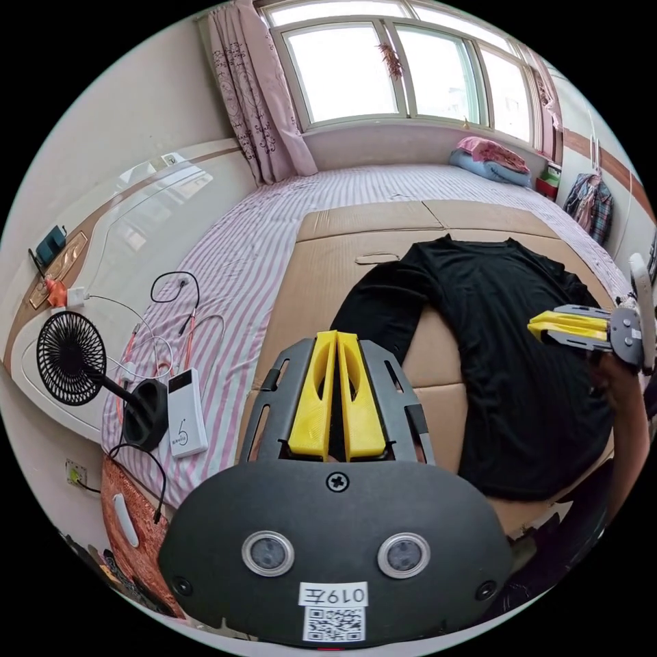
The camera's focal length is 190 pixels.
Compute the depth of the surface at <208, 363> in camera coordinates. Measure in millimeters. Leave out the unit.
465
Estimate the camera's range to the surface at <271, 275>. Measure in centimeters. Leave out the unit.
64.8
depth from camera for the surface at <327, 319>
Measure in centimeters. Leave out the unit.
45.8
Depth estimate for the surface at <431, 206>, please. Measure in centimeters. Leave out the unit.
75.1
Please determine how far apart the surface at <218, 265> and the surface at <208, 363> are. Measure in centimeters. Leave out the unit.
54.1
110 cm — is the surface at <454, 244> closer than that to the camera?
yes
